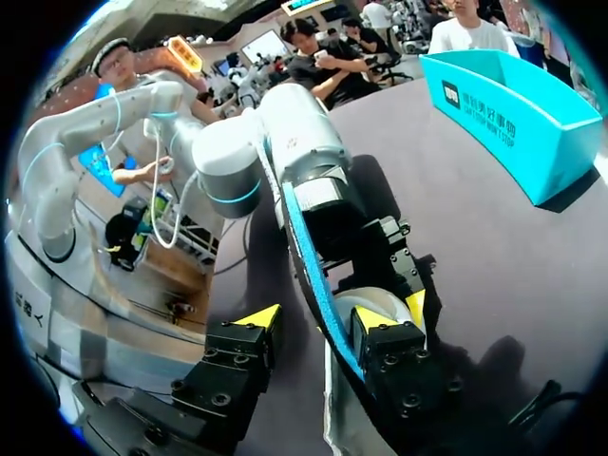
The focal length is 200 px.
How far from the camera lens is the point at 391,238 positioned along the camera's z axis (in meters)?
0.176

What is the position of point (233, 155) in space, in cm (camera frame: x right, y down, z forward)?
(-10.9, -10.1, 22.9)

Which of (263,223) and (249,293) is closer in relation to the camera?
(249,293)

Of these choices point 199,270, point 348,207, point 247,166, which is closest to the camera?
point 348,207

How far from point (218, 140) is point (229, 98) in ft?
12.009

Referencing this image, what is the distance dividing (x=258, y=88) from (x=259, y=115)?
9.449 feet

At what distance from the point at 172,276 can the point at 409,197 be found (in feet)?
6.619

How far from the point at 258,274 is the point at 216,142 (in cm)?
23.9

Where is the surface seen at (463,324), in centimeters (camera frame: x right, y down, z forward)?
(16.2, 10.1, 16.2)

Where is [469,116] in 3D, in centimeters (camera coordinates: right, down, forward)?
(28.3, -21.8, 24.1)

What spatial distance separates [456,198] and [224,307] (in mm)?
458

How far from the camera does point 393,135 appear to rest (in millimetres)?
377

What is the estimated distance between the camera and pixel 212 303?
1.252 feet

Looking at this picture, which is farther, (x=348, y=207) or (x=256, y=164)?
(x=256, y=164)

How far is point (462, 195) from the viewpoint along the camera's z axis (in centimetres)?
23.7

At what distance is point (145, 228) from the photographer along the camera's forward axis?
53.99 inches

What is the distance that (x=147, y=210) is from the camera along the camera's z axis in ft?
4.427

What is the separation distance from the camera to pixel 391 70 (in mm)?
1906

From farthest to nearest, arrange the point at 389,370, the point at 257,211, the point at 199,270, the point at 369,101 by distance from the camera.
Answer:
the point at 199,270
the point at 369,101
the point at 257,211
the point at 389,370

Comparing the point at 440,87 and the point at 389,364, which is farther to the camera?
the point at 440,87

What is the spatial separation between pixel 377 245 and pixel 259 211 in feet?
1.138

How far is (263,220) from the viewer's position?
0.436m

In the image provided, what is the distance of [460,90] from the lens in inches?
8.73
